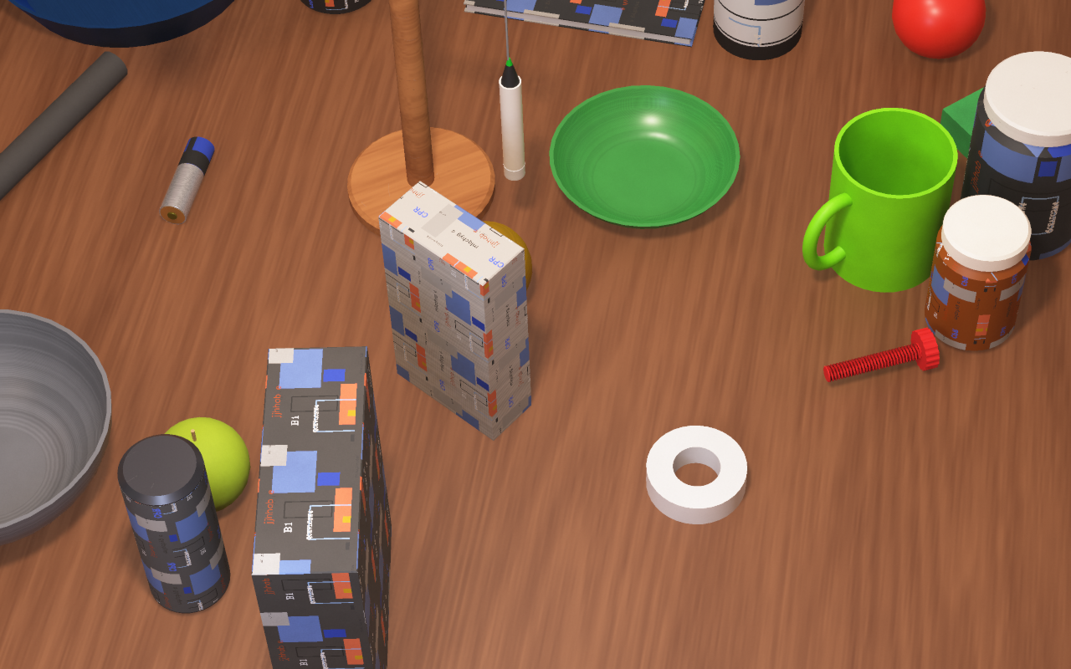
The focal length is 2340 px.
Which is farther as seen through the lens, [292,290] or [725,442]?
[292,290]

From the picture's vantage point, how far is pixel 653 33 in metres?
1.823

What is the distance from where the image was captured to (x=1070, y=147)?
5.218 ft

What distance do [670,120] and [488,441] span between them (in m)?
0.313

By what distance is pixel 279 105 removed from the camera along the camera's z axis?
1.797 metres

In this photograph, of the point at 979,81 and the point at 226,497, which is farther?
the point at 979,81

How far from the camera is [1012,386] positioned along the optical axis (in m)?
1.615

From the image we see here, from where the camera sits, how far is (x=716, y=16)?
5.938ft

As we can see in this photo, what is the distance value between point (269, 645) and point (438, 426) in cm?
28.3

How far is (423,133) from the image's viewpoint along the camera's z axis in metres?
1.678

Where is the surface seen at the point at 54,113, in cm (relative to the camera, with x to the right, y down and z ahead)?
(-36.2, -16.7, 176.3)

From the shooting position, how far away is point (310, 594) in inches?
52.03

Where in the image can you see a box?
(322,513)

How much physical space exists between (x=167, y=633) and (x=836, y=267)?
53.9 centimetres

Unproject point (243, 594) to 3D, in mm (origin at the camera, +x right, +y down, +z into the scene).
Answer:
(-190, 170, 1529)

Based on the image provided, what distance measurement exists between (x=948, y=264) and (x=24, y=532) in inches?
25.00

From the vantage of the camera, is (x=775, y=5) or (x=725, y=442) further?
(x=775, y=5)

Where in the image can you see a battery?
[187, 181]

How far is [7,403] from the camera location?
1.617 meters
